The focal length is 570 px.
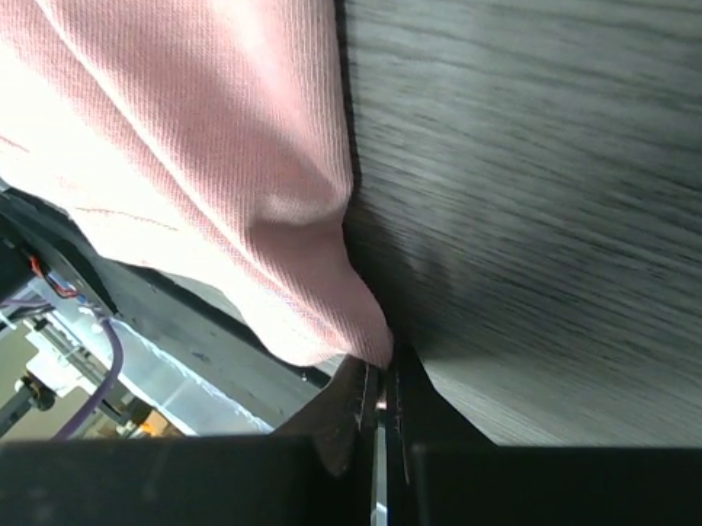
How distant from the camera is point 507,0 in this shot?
6.5 cm

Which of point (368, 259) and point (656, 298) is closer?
point (656, 298)

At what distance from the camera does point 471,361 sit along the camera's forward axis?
131 millimetres

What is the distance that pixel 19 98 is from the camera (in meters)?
0.194

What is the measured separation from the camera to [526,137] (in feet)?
0.249

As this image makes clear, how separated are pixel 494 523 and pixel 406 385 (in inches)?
2.94

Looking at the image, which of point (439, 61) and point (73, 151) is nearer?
point (439, 61)

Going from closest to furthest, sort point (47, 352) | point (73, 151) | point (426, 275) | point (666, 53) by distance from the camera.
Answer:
point (666, 53), point (426, 275), point (73, 151), point (47, 352)

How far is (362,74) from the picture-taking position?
0.089 metres

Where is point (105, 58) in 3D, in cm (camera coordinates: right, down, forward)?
(-4.8, -4.0, 11.6)

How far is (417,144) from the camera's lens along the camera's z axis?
9.2 centimetres

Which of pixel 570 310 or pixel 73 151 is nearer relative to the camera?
pixel 570 310

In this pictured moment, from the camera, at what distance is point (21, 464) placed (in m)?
0.035

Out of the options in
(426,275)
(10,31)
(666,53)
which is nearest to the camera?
(666,53)

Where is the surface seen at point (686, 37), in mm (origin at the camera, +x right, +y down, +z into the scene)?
(33, -22, 54)

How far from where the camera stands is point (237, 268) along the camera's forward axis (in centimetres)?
14.9

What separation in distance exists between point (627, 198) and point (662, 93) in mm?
16

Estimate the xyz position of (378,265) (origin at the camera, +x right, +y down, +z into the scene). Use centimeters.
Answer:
(0.6, 0.1, 12.8)

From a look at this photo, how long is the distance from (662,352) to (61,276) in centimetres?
41.6

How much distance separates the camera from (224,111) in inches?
4.46

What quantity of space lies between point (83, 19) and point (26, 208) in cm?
29.2

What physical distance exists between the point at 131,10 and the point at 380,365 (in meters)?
0.084

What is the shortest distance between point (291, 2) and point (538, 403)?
0.095 m
